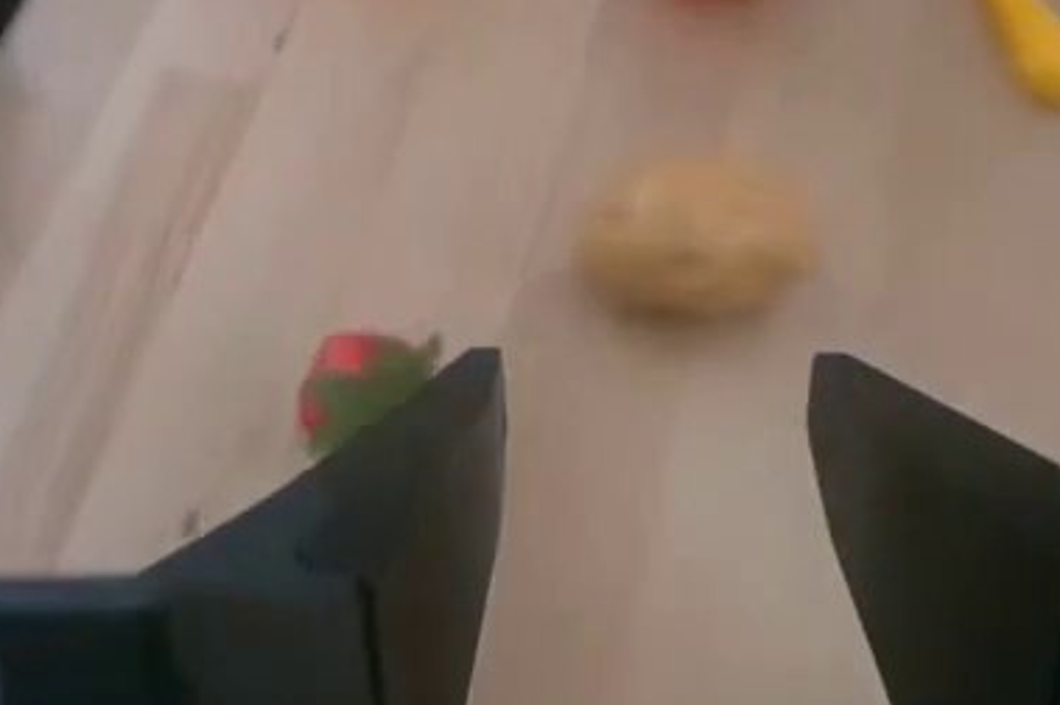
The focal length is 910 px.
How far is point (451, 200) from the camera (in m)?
0.260
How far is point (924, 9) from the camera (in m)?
0.281
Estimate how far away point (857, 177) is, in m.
0.258
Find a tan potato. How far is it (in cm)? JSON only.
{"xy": [700, 228], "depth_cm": 21.6}
